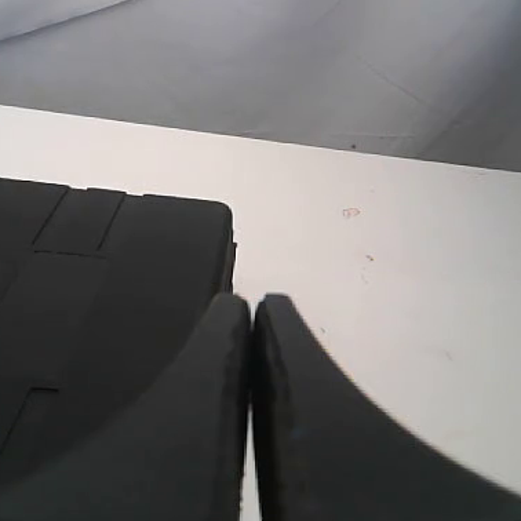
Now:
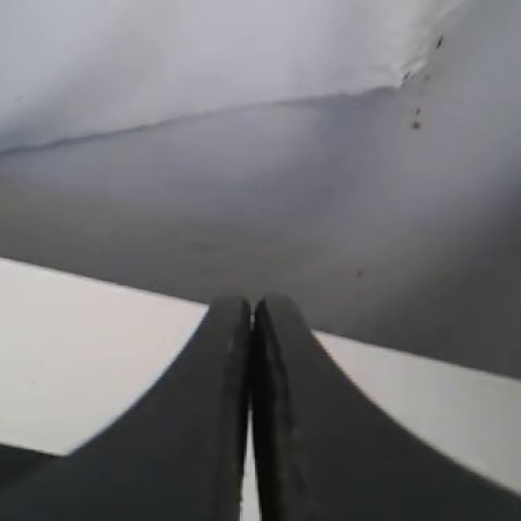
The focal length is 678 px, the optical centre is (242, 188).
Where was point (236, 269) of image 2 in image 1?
hidden
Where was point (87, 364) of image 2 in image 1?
[91, 162]
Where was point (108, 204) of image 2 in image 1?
[99, 91]
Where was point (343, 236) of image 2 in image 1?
[337, 100]
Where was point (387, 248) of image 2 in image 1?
[382, 108]
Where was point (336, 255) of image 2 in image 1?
[332, 122]
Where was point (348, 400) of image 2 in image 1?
on the gripper
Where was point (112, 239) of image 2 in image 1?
hidden
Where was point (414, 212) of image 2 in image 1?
[405, 65]
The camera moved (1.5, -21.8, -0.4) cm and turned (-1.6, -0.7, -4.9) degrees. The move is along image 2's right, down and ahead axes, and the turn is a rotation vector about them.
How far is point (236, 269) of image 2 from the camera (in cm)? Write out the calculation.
Match in image 1: hidden, so can't triangulate
Depth by eye ≈ 106.6 cm
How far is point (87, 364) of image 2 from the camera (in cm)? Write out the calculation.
Match in image 1: (91, 162)
Lens distortion: small
Corrected for the turn = (91, 162) rotated by (1.6, 0.7, 4.9) degrees = (103, 131)
Disparity in y = 131 − 364 = -233 px
Pixels from centre = 131 − 188 = -57 px
Depth = (focal length × move down − pixels from centre × move ahead) ÷ disparity = (678 × (-21.8) − (-57) × (-0.4)) ÷ (-233) = (-14780.4 − 22.8) ÷ (-233) = -14803.2 ÷ (-233) = 63.5 cm
